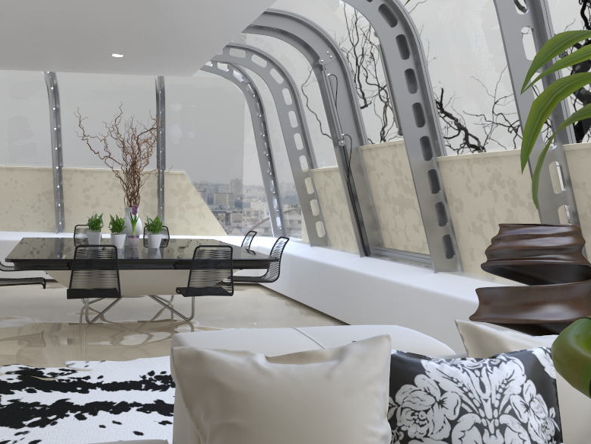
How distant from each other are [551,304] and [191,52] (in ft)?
16.6

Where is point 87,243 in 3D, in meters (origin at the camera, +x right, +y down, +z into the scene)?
(-2.43, 0.25, 7.81)

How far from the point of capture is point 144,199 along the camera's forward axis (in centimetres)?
1040

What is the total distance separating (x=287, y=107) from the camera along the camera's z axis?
8680mm

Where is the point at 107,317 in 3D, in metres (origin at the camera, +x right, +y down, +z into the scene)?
(-2.03, 1.04, 7.26)

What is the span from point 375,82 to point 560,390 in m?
5.02

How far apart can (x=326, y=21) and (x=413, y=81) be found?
137 centimetres

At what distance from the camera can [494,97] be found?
5.03 m

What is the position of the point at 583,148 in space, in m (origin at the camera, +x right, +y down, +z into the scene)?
(1.79, -0.46, 4.25)

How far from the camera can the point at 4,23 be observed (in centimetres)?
619

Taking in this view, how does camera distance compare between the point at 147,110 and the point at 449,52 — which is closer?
the point at 449,52

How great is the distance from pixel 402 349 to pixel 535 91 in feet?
9.73

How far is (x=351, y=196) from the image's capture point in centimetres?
733

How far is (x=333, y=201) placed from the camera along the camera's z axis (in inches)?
329

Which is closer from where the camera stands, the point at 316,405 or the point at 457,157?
the point at 316,405

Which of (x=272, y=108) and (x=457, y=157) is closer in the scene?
(x=457, y=157)

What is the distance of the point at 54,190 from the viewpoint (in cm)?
1000

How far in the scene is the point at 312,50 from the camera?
713 cm

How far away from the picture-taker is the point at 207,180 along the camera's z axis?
10452 mm

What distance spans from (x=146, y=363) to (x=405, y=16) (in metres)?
3.57

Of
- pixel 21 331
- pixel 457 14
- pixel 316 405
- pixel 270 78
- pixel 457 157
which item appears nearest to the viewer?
pixel 316 405

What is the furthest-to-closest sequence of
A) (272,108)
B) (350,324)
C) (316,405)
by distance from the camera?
(272,108) → (350,324) → (316,405)

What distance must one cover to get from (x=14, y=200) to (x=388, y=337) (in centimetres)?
953
